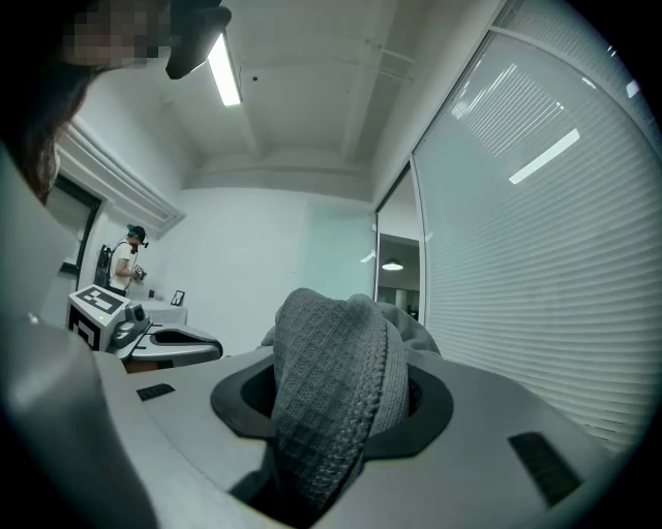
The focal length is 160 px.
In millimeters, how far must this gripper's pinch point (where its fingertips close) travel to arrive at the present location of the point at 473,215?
802

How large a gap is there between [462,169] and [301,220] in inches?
65.02

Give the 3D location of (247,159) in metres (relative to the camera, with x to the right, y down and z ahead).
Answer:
(-1.379, -1.704, 2.091)

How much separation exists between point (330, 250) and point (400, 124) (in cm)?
158.8

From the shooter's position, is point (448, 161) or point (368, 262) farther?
point (368, 262)

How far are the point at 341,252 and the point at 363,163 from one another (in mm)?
1606

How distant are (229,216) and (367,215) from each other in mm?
1837

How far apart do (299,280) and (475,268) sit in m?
1.558

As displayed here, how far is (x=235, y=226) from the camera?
179.6 centimetres

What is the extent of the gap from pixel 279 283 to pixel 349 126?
2.224m

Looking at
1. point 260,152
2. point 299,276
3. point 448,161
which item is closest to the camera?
point 448,161

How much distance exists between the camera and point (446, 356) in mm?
569

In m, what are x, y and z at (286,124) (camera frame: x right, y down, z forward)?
(-0.677, -2.045, 1.789)

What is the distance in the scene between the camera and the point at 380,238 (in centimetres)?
206.2

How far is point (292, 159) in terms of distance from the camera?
2.152 meters

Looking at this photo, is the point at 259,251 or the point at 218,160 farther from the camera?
the point at 218,160

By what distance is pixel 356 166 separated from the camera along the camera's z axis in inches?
87.91

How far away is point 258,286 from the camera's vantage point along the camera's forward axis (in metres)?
1.687

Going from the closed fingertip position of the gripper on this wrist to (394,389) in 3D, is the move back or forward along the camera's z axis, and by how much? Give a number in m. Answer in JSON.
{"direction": "back", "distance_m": 0.042}

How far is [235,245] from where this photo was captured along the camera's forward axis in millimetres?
1754

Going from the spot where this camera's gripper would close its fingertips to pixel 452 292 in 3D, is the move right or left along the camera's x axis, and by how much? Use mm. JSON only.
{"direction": "right", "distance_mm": 575}

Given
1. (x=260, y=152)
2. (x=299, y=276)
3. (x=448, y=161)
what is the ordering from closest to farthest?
1. (x=448, y=161)
2. (x=299, y=276)
3. (x=260, y=152)

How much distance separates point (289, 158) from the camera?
2.151 meters

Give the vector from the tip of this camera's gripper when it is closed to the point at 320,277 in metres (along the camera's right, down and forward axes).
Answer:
(-0.129, 0.103, 1.641)

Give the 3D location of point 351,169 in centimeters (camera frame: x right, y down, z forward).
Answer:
(29.6, -146.1, 220.8)

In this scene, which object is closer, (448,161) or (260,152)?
(448,161)

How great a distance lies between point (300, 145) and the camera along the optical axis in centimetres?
216.2
